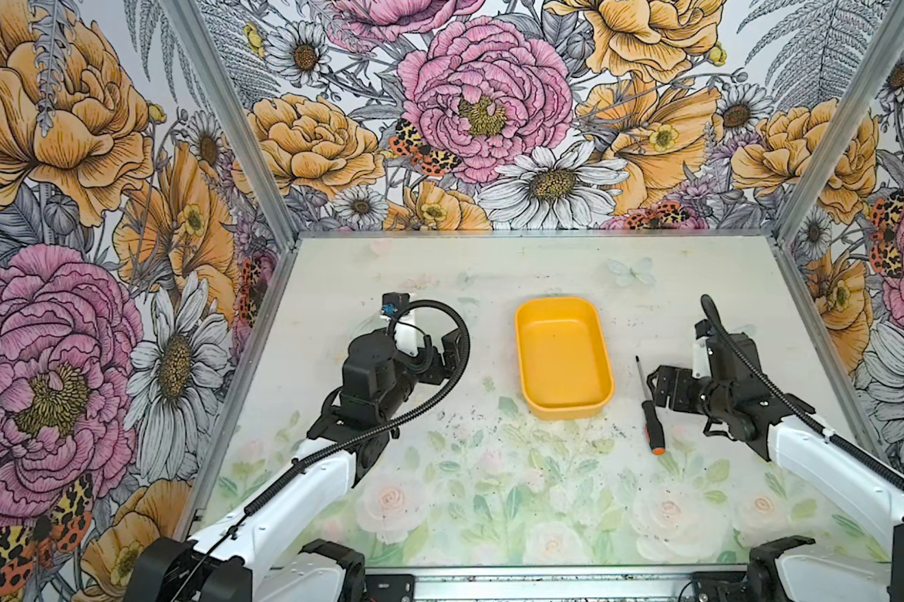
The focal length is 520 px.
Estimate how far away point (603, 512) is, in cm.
84.0
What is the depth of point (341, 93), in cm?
100.3
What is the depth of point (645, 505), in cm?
85.0
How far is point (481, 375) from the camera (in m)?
0.996
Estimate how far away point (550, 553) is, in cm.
80.2
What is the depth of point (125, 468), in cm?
75.1
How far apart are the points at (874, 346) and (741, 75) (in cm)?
56.8
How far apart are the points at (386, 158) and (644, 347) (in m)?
0.671
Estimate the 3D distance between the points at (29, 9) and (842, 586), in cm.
111.4
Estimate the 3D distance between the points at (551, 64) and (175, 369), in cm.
84.3
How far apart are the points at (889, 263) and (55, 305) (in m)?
1.273
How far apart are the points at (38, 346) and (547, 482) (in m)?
0.715
